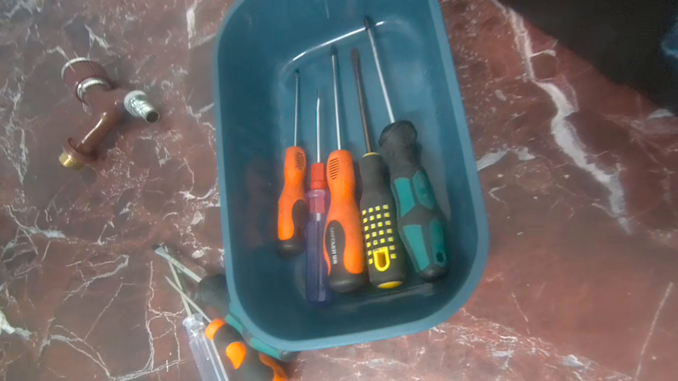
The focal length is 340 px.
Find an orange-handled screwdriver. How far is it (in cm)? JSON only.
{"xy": [294, 210], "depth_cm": 26.0}
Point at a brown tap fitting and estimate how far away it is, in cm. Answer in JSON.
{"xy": [108, 100], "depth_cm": 34.8}
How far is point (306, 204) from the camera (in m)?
0.26
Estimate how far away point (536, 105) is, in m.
0.24
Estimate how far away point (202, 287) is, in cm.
27.7
